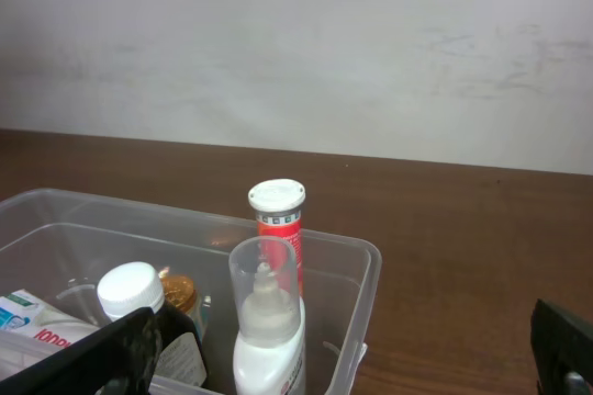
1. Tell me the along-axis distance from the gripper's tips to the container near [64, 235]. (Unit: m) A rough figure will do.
0.21 meters
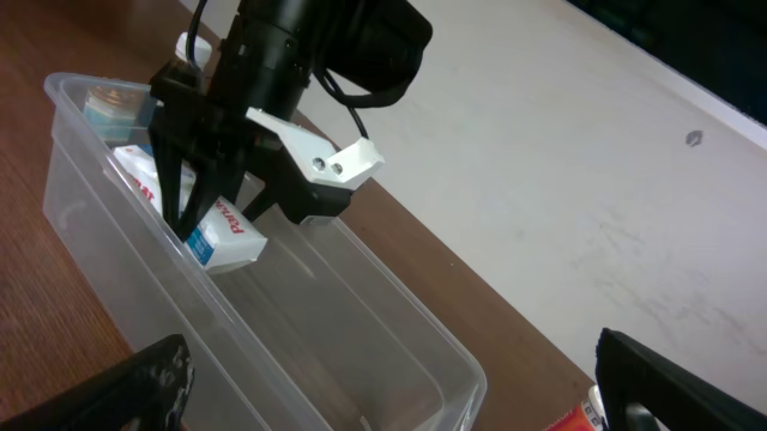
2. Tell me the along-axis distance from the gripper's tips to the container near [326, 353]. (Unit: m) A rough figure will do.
0.17 meters
